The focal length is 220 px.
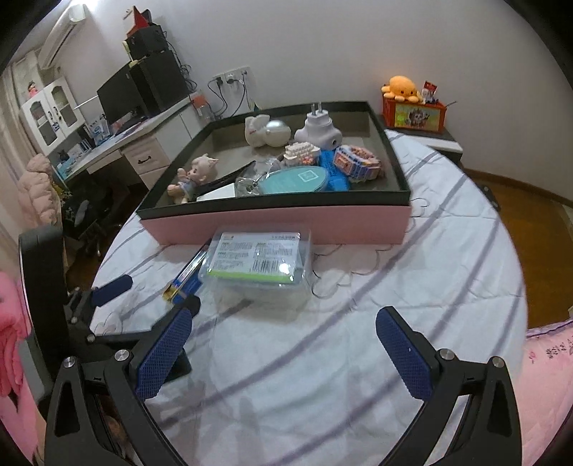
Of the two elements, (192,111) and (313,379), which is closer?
(313,379)

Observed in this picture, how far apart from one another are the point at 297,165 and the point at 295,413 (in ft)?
0.813

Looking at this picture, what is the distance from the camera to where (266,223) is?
18.6 centimetres

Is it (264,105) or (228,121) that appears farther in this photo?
(264,105)

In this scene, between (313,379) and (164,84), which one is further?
(164,84)

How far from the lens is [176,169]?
0.275 metres

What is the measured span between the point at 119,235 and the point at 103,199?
1.647m

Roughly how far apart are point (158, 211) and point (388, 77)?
1296 millimetres

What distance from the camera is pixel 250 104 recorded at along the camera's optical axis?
1.056 meters

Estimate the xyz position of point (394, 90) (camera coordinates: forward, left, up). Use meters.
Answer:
(0.762, -0.536, 0.744)

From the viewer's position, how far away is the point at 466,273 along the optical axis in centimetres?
14.3

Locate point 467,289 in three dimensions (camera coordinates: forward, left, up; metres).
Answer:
(0.135, -0.155, -0.037)

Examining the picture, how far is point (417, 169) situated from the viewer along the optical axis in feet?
0.757

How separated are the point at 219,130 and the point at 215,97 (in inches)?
44.01

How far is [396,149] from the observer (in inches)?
10.38

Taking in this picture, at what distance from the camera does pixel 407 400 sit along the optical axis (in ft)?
0.338

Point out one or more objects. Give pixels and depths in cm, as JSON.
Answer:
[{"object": "white plug", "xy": [318, 131], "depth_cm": 26.0}, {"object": "plush octopus", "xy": [401, 88], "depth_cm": 72.4}, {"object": "doll", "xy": [193, 177], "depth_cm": 26.3}, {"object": "pink tray", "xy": [275, 223], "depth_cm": 18.5}, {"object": "teal oval box", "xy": [294, 181], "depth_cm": 20.6}]

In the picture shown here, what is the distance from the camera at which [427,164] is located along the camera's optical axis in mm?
234
